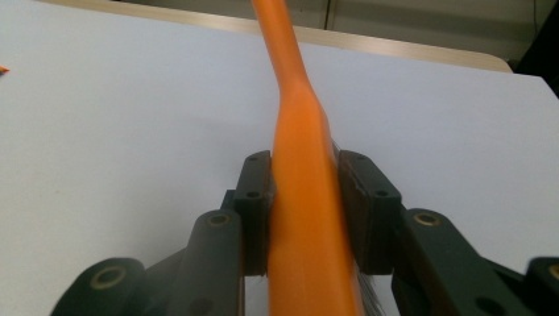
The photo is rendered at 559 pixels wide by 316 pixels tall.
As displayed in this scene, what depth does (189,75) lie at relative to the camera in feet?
0.873

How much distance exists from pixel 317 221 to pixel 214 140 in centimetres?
13.9

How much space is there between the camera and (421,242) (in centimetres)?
6.0

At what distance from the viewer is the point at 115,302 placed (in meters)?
0.050

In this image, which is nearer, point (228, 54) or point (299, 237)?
point (299, 237)

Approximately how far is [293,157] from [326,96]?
6.35 inches

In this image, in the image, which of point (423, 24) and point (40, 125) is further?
point (423, 24)

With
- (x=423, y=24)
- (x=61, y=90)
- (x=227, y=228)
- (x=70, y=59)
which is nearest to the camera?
(x=227, y=228)

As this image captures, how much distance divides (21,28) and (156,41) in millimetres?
164

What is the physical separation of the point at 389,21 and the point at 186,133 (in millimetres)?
1318

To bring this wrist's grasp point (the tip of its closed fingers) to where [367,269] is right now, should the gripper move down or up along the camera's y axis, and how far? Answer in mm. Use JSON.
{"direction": "down", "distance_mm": 24}

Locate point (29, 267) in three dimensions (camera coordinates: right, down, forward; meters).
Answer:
(-0.118, 0.052, 0.134)

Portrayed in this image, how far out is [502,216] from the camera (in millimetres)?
165

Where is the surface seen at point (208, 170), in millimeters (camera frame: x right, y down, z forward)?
(-44, 8, 182)

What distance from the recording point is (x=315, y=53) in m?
0.309

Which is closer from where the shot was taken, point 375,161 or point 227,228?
point 227,228

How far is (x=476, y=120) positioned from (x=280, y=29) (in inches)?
7.09

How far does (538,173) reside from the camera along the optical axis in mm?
191

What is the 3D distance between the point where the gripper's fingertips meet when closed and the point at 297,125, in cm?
2.1

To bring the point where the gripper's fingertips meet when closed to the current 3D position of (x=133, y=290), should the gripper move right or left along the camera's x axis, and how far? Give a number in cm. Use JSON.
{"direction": "left", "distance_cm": 3.6}

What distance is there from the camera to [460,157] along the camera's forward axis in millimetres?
199

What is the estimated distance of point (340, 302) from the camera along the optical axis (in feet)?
0.218

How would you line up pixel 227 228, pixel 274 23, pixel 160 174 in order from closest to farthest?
1. pixel 227 228
2. pixel 274 23
3. pixel 160 174

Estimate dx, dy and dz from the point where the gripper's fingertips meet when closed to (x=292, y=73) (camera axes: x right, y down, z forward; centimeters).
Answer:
(-0.2, -5.3, 4.4)

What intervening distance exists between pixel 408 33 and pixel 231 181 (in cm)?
135.6

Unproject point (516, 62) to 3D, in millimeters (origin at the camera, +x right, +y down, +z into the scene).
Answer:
(980, -392, 1174)

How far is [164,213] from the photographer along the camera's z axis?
0.520ft
